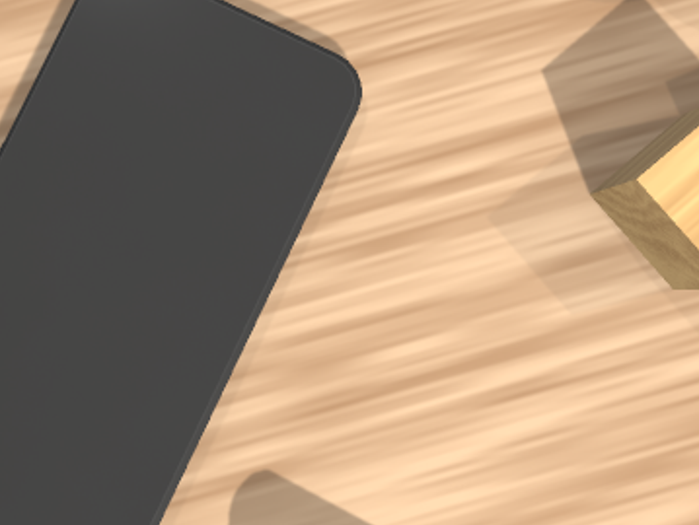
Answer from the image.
Q: How far off is the phone at (98, 298) from whoever took this picture (cm)?
A: 22.8 cm
Q: What's the length of the vector from pixel (189, 187) to the phone at (98, 298) (cm)?
A: 3.5 cm
Q: Camera distance of pixel (404, 265) (cm)?
A: 24.2 cm
Q: Quick one: depth of pixel (555, 104) (cm)?
A: 24.7 cm
Q: Give the depth of pixel (308, 251) relative to the camera. Give it in cm.
A: 24.1 cm
Q: Checking: how far is pixel (674, 245) from my camera right now (cm)?
A: 22.6 cm
